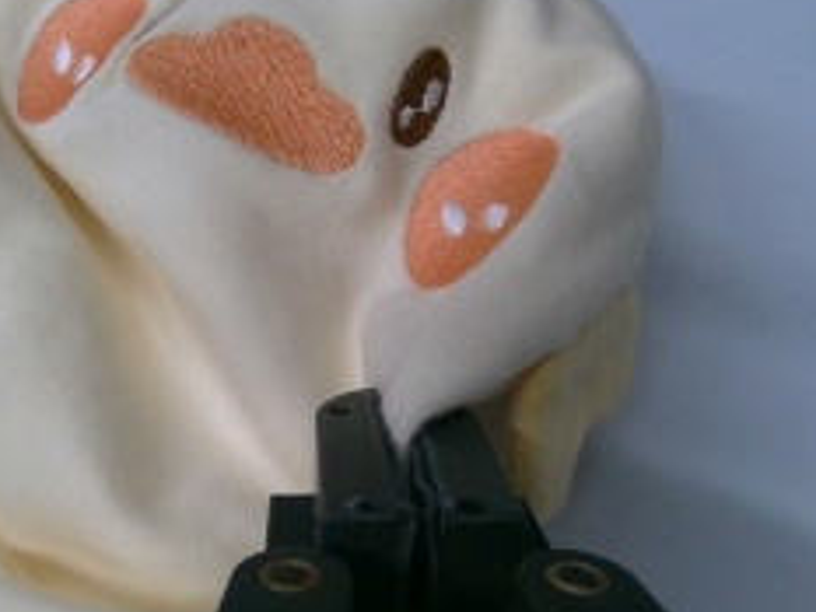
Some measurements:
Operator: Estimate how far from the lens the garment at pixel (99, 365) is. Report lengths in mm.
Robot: About 135 mm
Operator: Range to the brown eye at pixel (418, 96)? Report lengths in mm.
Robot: About 107 mm
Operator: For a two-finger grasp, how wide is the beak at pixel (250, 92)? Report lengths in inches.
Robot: About 0.7 in
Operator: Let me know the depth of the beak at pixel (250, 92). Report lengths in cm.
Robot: About 11.6 cm
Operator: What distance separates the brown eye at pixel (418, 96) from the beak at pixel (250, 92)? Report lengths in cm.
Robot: About 2.6 cm
